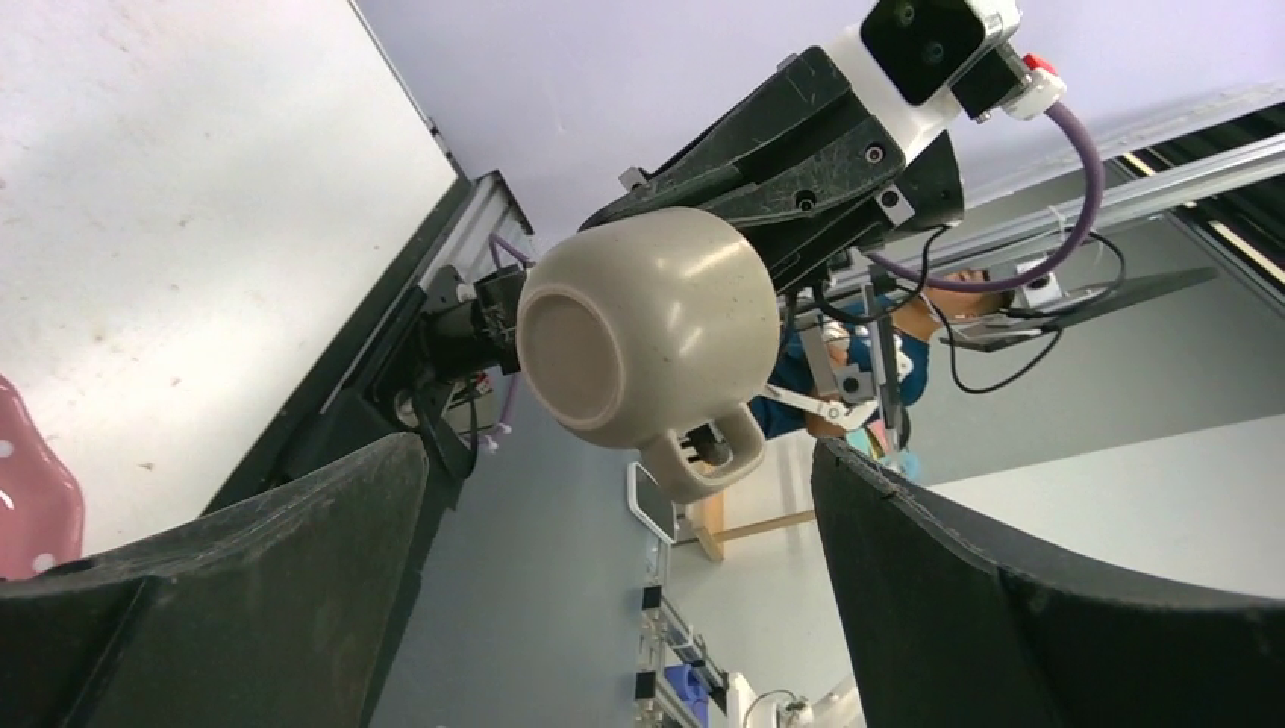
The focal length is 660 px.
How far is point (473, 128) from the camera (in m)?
0.761
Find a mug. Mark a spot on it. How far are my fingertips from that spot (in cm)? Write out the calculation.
Where the fingertips would meet: at (616, 446), depth: about 14.9 cm
Mug: at (643, 325), depth: about 15.5 cm
Forward = object depth - fingertip depth = 15.5 - 14.9 = 0.6 cm
Right of the fingertips: about 0.6 cm
Down from the fingertips: about -2.8 cm
Straight-line distance = sqrt(forward^2 + right^2 + down^2) = sqrt(0.6^2 + 0.6^2 + (-2.8)^2) = 2.9 cm
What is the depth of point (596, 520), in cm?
80.2
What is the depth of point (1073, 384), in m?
2.714
